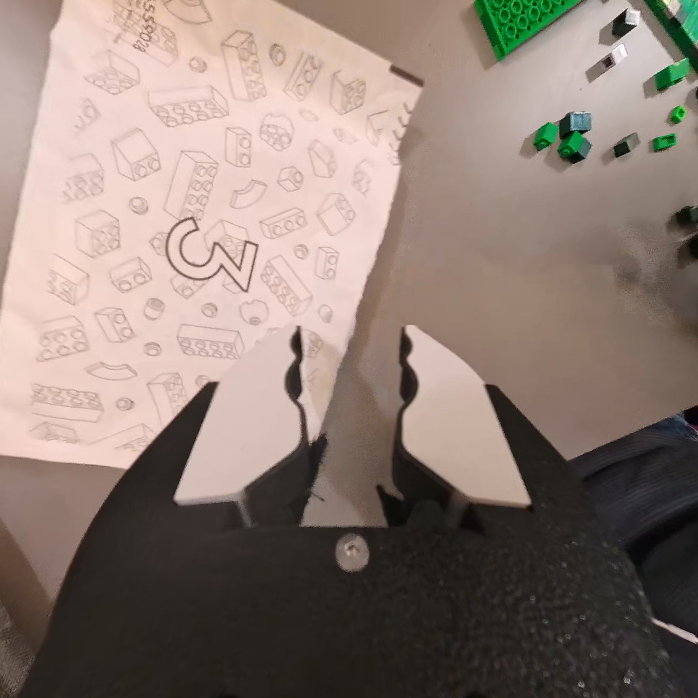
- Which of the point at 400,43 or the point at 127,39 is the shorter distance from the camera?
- the point at 127,39
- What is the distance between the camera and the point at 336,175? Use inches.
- 6.2in
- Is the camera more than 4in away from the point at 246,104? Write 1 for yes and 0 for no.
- 1
